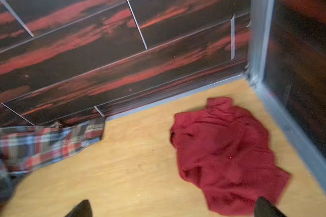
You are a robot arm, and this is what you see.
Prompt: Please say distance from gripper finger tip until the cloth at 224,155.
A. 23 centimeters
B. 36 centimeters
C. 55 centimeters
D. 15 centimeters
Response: A

